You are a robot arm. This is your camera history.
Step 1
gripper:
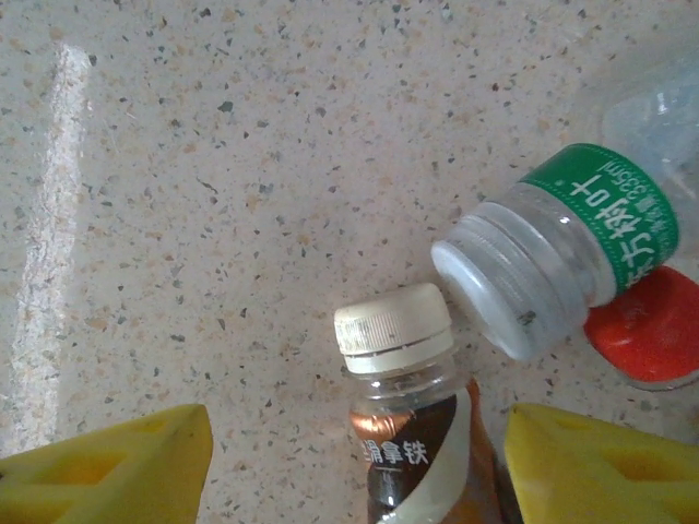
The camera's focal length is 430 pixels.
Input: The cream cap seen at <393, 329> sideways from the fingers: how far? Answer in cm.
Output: Right by 0.9 cm.
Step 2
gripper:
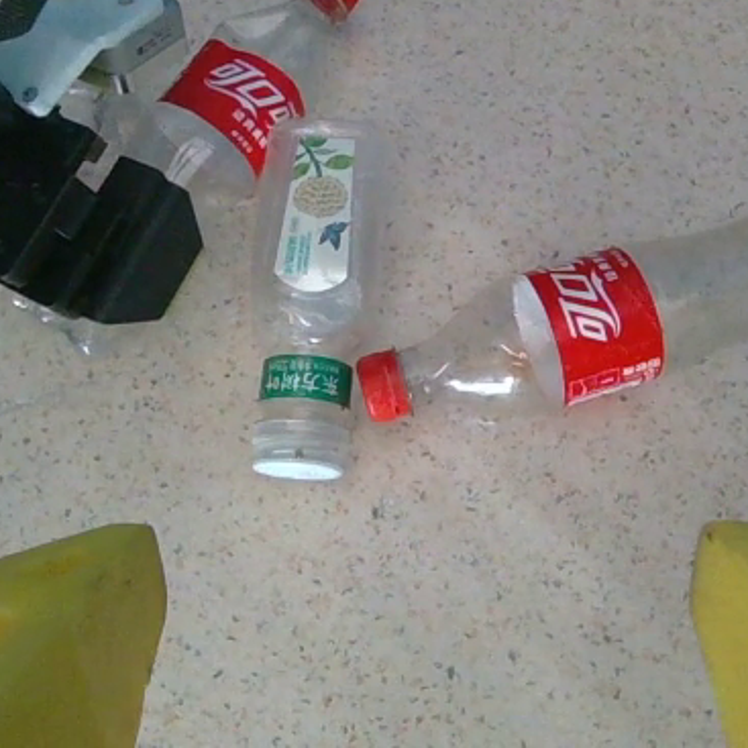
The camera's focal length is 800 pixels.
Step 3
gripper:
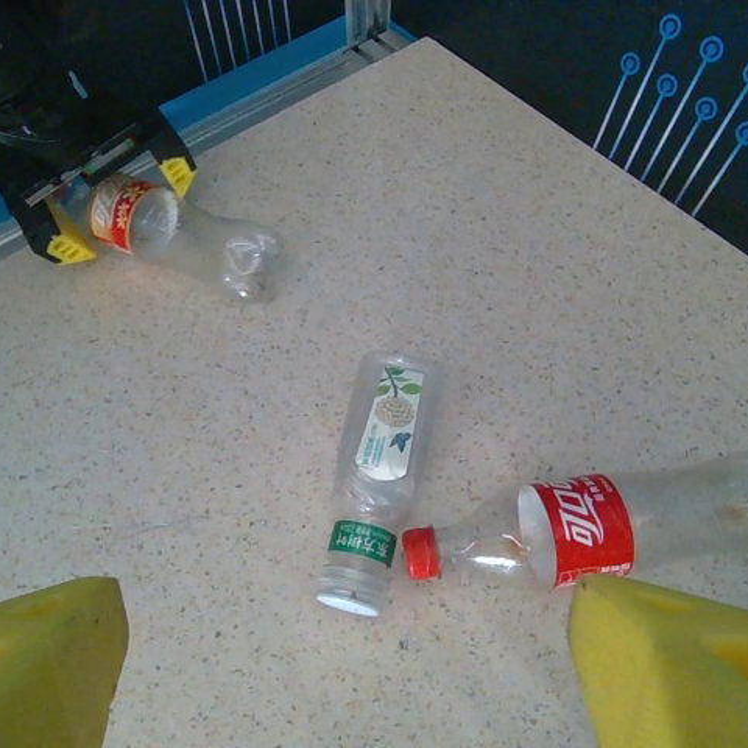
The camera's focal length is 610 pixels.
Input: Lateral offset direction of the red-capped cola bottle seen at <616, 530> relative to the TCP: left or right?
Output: Right.
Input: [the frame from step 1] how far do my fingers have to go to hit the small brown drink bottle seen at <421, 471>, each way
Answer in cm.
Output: Right by 1.6 cm; down by 2.0 cm; forward by 0.4 cm.
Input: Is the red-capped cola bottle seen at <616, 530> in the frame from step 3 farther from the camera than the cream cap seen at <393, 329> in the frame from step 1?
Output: Yes.
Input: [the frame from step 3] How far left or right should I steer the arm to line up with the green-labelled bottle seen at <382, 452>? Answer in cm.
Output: Right by 2.5 cm.
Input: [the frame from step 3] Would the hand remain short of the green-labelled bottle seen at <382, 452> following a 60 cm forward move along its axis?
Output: No.
